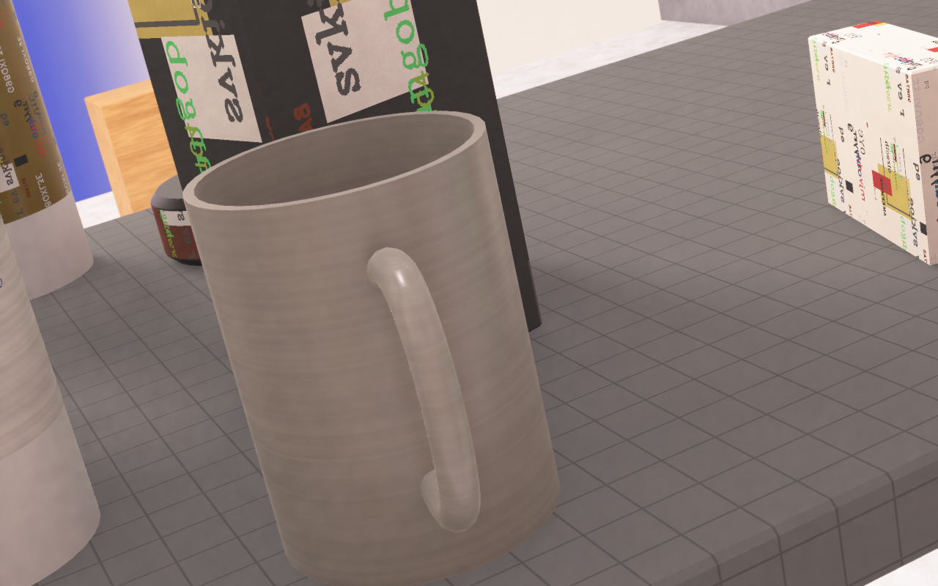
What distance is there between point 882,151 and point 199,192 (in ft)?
0.86

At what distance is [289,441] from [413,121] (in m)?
0.10

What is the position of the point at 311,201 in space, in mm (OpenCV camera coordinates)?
(-37, -22, 333)

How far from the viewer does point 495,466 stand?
0.37 m

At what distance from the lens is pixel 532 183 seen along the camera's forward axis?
702 mm

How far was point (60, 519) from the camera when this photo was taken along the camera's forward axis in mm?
419

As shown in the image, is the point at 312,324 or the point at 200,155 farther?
the point at 200,155

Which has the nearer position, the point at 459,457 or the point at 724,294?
the point at 459,457

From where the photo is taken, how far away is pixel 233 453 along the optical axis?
1.543 feet

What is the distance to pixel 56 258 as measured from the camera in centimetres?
69.9

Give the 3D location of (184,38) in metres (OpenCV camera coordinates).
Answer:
(-0.091, -0.081, 0.447)

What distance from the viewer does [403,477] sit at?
0.36m

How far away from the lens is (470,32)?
1.573ft

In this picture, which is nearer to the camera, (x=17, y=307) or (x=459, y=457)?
(x=459, y=457)

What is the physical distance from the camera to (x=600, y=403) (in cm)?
44.8

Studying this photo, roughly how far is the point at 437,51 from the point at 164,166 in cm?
322.6

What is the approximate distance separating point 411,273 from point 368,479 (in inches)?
2.59
